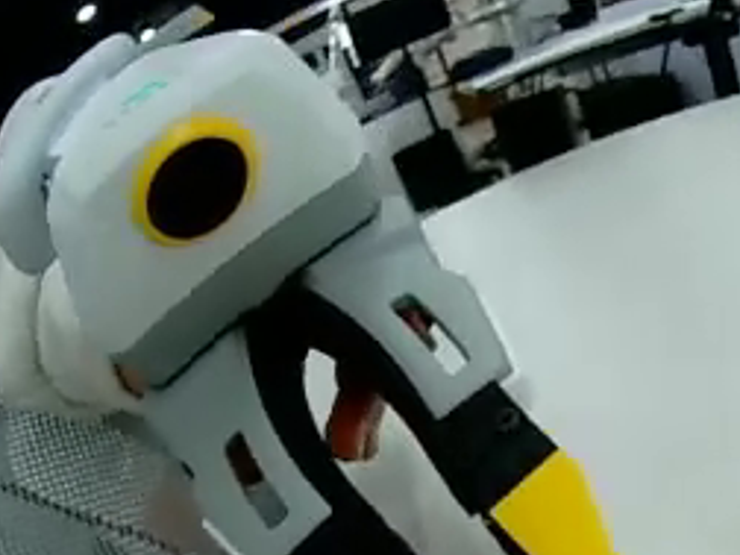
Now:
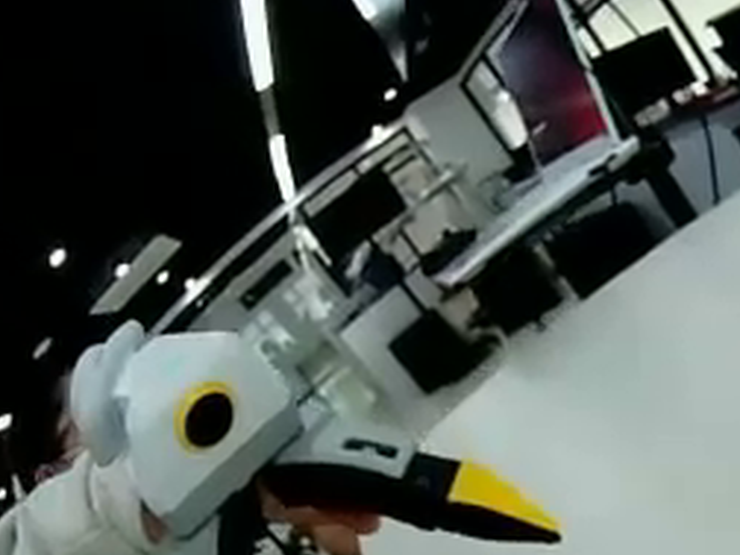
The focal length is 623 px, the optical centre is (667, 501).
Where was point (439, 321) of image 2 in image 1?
[449, 143]
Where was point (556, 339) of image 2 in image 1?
[565, 166]
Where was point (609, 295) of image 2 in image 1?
[633, 137]
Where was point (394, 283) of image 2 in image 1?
[416, 96]
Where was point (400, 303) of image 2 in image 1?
[416, 117]
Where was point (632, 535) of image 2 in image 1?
[595, 353]
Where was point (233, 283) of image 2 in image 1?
hidden
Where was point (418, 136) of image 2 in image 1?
out of view
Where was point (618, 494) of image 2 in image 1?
[591, 313]
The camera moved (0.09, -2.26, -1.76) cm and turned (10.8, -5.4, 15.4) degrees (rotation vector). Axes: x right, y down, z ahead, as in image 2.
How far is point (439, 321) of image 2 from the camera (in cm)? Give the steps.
Same point in image 1: (449, 143)
Lens distortion: too large to triangulate
Depth: about 340.7 cm
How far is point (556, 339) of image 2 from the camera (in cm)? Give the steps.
Same point in image 1: (565, 166)
Lens distortion: too large to triangulate
Depth: about 57.6 cm
